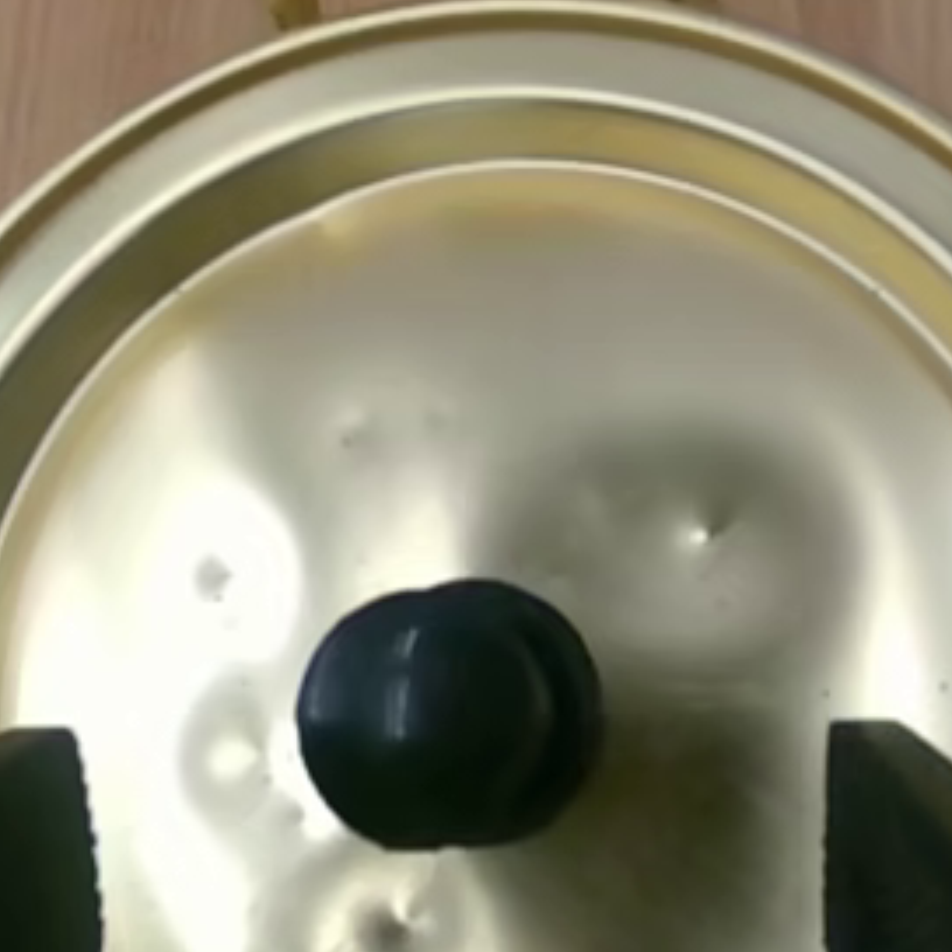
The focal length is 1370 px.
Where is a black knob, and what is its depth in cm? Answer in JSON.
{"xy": [449, 698], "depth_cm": 12.0}
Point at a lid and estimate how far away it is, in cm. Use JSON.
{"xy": [603, 309], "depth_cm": 15.8}
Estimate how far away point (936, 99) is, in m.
0.227
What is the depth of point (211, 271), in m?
0.167
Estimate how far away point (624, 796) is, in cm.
14.6
